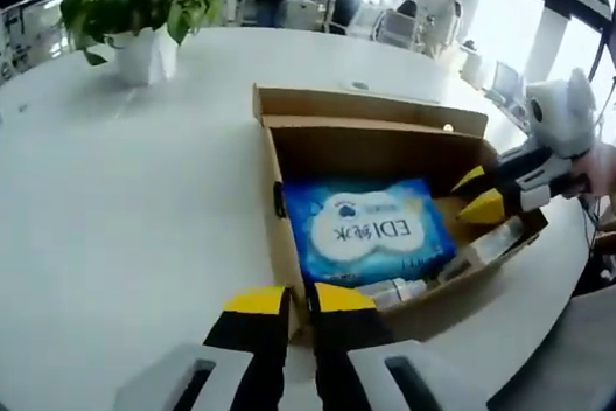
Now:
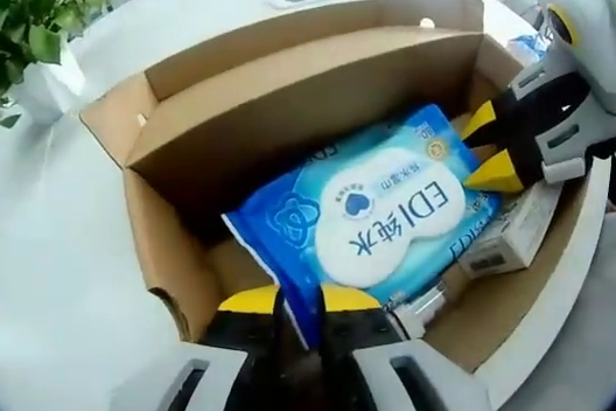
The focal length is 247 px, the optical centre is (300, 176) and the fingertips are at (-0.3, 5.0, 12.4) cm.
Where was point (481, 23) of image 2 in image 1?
[483, 132]
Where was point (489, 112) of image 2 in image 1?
[479, 171]
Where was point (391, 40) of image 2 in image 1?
[420, 128]
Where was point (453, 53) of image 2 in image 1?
[457, 145]
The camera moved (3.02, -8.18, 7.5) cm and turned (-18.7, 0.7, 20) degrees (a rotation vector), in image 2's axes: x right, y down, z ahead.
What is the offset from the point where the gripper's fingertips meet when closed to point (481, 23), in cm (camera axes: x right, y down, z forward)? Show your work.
Match in image 1: (483, 132)
Lens distortion: too large to triangulate
Depth by eye ≈ 15.0 cm
Right of the camera ≈ 16.9 cm
Down from the camera ≈ -14.2 cm
Offset = (right, down, depth) - fingertips = (16.9, -14.2, 15.0) - (-0.3, 5.0, 12.4) = (17.2, -19.2, 2.6) cm
Would the fingertips close on that exact spot? no
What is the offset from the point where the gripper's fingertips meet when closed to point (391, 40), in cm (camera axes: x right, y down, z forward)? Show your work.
Match in image 1: (420, 128)
Lens distortion: too large to triangulate
Depth by eye ≈ 15.3 cm
Right of the camera ≈ 6.7 cm
Down from the camera ≈ -10.0 cm
Offset = (right, down, depth) - fingertips = (6.7, -10.0, 15.3) - (-0.3, 5.0, 12.4) = (7.0, -15.0, 2.9) cm
Would the fingertips close on that exact spot? no
